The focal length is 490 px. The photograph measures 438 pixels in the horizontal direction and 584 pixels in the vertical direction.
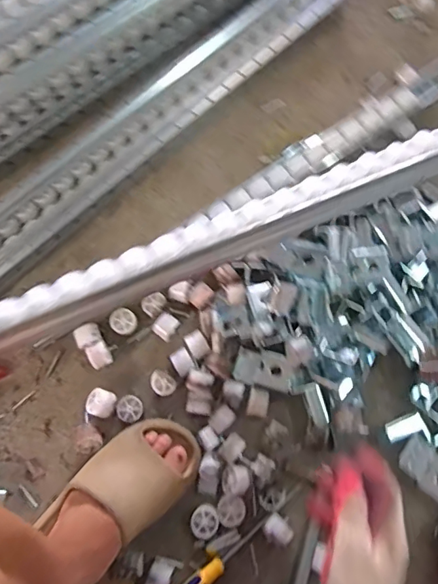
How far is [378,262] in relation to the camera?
26.05 inches

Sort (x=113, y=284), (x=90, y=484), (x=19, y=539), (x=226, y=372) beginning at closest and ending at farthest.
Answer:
(x=19, y=539) < (x=113, y=284) < (x=90, y=484) < (x=226, y=372)

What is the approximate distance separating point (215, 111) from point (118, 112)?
159mm

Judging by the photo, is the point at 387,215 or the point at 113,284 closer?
the point at 113,284

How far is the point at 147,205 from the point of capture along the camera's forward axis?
78.5 centimetres

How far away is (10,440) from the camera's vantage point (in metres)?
0.694

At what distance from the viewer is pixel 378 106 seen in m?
0.767

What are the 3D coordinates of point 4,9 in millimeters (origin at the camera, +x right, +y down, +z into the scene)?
(-317, -417, 711)

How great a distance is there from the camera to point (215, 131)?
2.690 feet

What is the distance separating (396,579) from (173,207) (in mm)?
573

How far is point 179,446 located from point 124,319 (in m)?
0.193

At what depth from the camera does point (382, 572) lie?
0.401 m

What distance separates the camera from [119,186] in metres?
0.772

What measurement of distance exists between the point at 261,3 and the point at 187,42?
0.494 feet

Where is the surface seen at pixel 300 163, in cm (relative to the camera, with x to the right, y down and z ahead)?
(12.8, -20.3, 76.1)

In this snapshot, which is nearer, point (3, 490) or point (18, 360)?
point (3, 490)

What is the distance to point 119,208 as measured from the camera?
0.784m

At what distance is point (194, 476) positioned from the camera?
2.131 feet

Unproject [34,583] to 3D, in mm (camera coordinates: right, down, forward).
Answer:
(-167, 262, 456)

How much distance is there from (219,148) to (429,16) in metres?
0.473

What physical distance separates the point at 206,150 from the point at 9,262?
1.199 ft

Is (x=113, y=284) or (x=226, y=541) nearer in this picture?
(x=113, y=284)

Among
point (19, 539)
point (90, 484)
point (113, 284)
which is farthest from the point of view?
point (90, 484)
